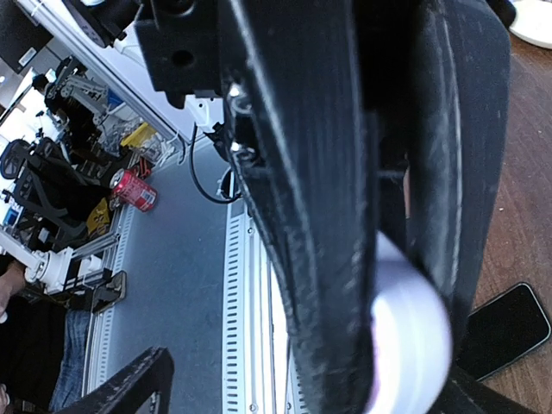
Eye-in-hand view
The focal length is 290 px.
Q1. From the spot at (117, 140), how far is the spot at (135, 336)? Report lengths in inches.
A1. 26.3 inches

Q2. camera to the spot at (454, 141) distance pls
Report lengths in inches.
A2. 1.5 inches

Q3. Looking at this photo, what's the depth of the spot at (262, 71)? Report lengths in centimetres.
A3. 3.5 centimetres

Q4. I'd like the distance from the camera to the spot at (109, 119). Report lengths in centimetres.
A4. 112.1 centimetres

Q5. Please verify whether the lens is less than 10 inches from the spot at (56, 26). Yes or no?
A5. No

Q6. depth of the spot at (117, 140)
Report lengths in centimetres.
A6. 87.3 centimetres

